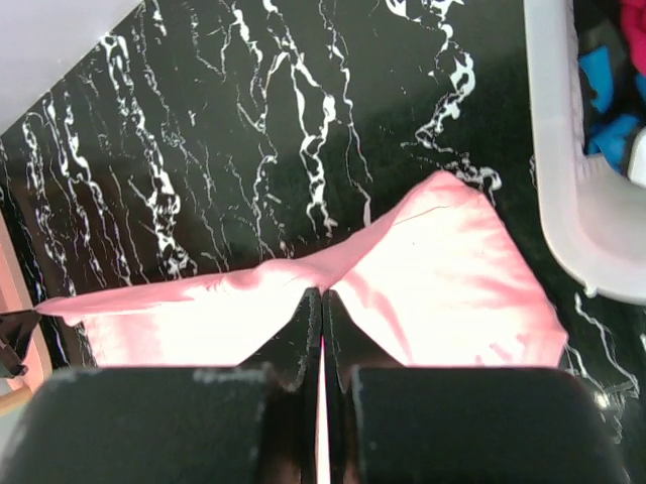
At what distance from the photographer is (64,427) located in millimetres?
31

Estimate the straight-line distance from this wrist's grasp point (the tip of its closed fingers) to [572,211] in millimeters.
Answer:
111

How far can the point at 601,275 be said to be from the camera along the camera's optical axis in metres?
0.163

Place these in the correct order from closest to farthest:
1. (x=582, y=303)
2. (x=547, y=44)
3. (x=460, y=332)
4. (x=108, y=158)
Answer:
(x=547, y=44), (x=582, y=303), (x=460, y=332), (x=108, y=158)

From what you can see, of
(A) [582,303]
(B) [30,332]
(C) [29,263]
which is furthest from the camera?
(C) [29,263]

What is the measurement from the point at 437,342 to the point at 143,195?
1.195 ft

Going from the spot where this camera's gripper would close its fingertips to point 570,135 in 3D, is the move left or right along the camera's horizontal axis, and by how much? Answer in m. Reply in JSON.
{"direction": "right", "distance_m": 0.102}

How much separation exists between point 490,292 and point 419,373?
276mm

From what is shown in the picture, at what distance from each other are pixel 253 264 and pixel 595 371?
0.295 m

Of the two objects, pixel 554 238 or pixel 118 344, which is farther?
pixel 118 344

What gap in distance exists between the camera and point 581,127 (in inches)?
6.73

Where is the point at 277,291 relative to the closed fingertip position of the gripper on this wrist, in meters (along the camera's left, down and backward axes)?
(0.046, 0.024, -0.231)

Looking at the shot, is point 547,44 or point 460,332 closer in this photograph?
point 547,44

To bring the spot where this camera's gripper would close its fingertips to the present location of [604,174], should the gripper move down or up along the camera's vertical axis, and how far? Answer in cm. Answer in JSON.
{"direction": "up", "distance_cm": 5.3}

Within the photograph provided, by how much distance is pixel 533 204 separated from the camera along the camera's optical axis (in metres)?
0.263

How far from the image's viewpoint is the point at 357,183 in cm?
32.4

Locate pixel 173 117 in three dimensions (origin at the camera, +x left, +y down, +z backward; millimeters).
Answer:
(162, -136, -414)

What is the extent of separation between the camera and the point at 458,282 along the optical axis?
0.973ft

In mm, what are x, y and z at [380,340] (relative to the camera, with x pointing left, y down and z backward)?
(-45, 79, -334)

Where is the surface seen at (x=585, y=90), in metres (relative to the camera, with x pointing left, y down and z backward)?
(-0.109, -0.066, -0.165)

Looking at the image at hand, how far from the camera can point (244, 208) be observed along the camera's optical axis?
0.389 m

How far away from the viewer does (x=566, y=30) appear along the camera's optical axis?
15.5cm

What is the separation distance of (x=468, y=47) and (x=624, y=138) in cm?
13.6

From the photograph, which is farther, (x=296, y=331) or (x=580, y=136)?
(x=580, y=136)

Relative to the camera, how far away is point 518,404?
32 millimetres

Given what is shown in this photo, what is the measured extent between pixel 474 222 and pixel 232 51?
26.2 cm

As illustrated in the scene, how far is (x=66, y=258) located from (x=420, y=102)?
559 mm
